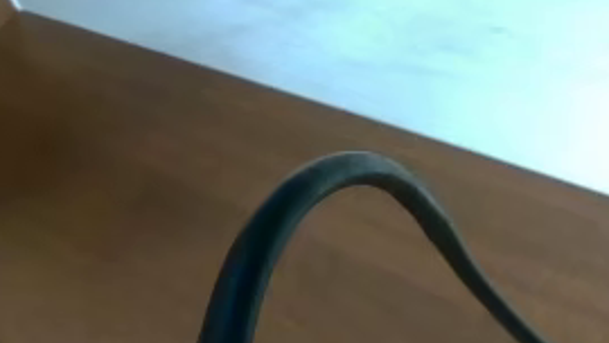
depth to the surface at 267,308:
63.2 centimetres
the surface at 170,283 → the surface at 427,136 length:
28.2 centimetres
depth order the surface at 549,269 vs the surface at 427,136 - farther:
the surface at 427,136
